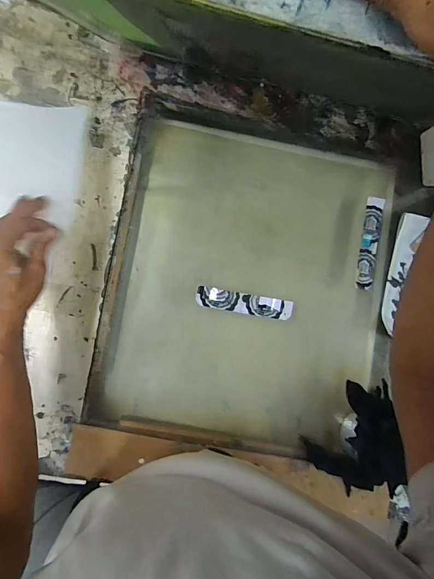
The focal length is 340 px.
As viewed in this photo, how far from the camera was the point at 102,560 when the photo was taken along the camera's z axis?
0.23 metres

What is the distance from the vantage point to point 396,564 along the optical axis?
0.784 ft

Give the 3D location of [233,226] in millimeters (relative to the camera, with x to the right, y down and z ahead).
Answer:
(29, -109, 582)

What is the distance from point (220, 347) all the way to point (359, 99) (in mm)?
465

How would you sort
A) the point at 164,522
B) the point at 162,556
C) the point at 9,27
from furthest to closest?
1. the point at 9,27
2. the point at 164,522
3. the point at 162,556

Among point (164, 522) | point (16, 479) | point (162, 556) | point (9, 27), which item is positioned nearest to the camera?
point (162, 556)

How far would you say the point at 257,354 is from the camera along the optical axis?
584 mm

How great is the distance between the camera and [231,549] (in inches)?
9.27

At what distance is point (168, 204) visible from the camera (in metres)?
0.56

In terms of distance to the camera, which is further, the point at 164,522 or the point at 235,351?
the point at 235,351

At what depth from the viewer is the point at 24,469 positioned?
0.36m

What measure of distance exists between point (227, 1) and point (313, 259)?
1.511ft

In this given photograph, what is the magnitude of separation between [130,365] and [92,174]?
0.31 meters

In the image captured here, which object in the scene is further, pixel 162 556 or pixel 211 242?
pixel 211 242

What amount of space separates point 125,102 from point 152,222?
186 millimetres

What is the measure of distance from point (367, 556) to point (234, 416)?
34.1cm

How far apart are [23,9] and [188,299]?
1.657 feet

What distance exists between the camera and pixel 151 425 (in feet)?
1.74

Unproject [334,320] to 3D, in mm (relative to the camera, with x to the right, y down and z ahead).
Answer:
(202, 54, 583)

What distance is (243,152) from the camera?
0.56 meters

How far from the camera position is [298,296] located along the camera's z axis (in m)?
0.59

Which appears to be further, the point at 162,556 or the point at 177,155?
the point at 177,155

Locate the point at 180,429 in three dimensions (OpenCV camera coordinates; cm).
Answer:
(-5.8, 22.1, 53.5)
